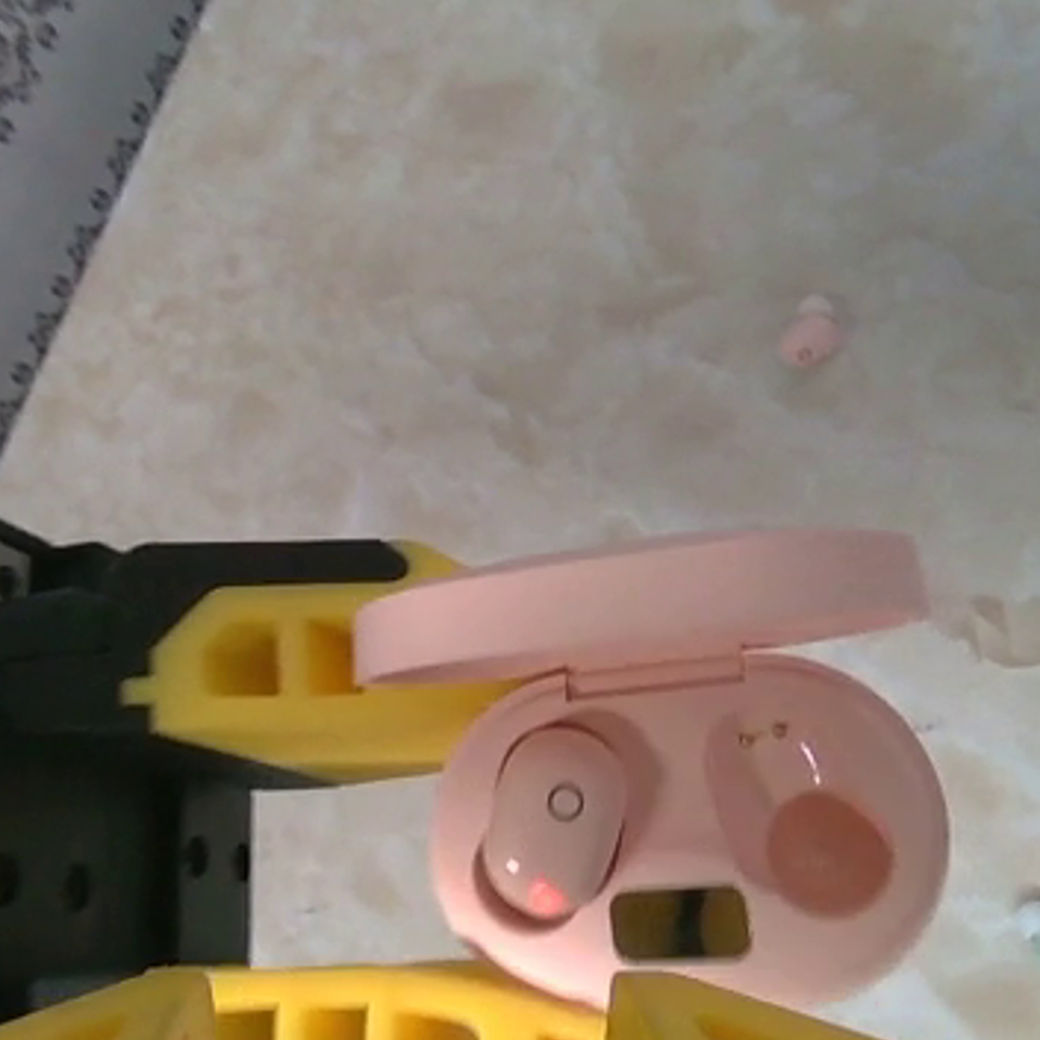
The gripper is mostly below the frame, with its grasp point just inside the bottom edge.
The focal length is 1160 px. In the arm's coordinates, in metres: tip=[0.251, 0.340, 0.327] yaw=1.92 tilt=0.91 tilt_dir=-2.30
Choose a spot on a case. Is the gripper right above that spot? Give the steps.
Case: pixel (714, 917)
Spot straight below the gripper: (941, 980)
Error right in the image ≈ 0.011 m, ignoring height (the point only appears left of the landing spot because of the viewpoint)
Error up in the image ≈ 0.010 m
Image right, in the arm's axes = (cos(yaw), sin(yaw)) = (cos(1.92), sin(1.92)) = (-0.342, 0.940)
Image up, in the arm's axes = (-sin(yaw), cos(yaw)) = (-0.940, -0.342)
Move = error right · image right + error up · image up = 0.011 · (-0.342, 0.940) + 0.010 · (-0.940, -0.342) = (-0.013, 0.007) m
Target = tip + move = (0.251, 0.340) + (-0.013, 0.007) = (0.238, 0.347) m
Distance to move = √((-0.013)² + 0.007²) = 0.015 m
Lined up (within 0.02 m)? 0.015 < 0.02, so yes
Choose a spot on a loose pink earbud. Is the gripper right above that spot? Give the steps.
Loose pink earbud: pixel (811, 331)
Spot straight below the gripper: (941, 980)
Error right in the image ≈ -0.011 m
Error up in the image ≈ 0.223 m
Image right, in the arm's axes = (cos(yaw), sin(yaw)) = (cos(1.92), sin(1.92)) = (-0.342, 0.940)
Image up, in the arm's axes = (-sin(yaw), cos(yaw)) = (-0.940, -0.342)
Move = error right · image right + error up · image up = -0.011 · (-0.342, 0.940) + 0.223 · (-0.940, -0.342) = (-0.206, -0.087) m
Target = tip + move = (0.251, 0.340) + (-0.206, -0.087) = (0.045, 0.253) m
Distance to move = √((-0.206)² + (-0.087)²) = 0.224 m
Lined up (within 0.02 m)? 0.224 ≥ 0.02, so no
